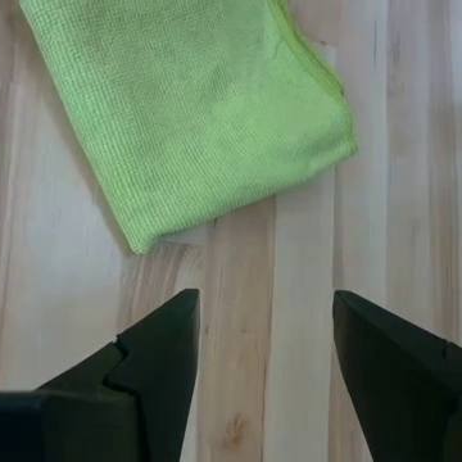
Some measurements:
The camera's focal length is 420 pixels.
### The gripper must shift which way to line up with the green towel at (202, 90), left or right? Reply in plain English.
For alignment with the green towel at (202, 90), the direction of travel is left.

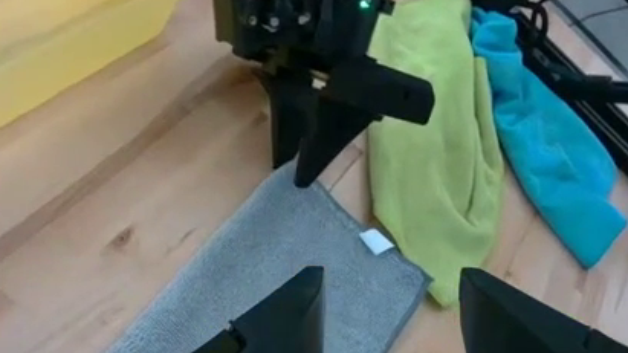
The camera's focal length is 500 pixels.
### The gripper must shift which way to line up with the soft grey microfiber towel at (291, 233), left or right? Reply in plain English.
For alignment with the soft grey microfiber towel at (291, 233), the direction of travel is left.

